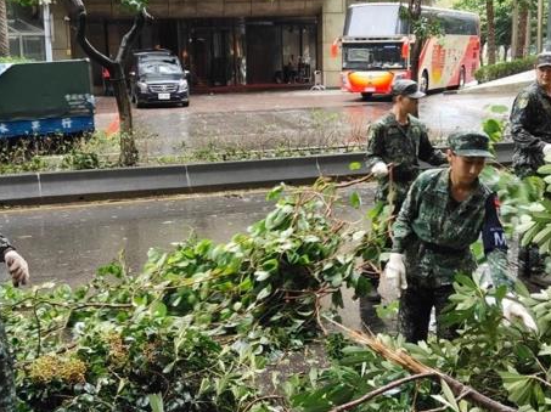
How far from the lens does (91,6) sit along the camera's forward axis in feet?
106

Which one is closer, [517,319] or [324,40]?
[517,319]

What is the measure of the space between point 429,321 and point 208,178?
7.39 metres

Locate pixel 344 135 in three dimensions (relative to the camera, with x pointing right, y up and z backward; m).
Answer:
(1.24, 1.25, -14.83)

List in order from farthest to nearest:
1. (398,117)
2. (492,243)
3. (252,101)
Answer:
1. (252,101)
2. (398,117)
3. (492,243)

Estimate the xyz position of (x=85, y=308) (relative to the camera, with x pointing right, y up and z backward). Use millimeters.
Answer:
(-1195, -645, -5195)

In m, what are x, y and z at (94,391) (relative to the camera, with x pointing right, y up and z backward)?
(-0.98, -1.00, -4.43)

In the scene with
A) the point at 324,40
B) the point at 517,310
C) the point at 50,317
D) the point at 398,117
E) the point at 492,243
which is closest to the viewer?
the point at 517,310

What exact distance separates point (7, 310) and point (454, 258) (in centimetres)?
287

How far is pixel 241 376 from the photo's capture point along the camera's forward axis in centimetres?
448

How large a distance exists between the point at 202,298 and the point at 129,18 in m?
29.4

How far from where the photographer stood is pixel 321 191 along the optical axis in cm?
603

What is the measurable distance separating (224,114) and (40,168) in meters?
10.1

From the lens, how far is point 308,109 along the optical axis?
22.0m

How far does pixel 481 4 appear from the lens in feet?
131

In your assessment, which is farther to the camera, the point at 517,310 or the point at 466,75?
the point at 466,75

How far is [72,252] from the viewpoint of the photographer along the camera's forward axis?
28.5ft

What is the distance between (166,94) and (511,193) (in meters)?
21.4

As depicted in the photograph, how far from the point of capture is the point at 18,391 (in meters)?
4.52

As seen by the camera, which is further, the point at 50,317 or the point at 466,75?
the point at 466,75

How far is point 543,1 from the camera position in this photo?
33117 millimetres

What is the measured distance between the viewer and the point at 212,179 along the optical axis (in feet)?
39.8

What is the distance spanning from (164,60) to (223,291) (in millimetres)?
22026
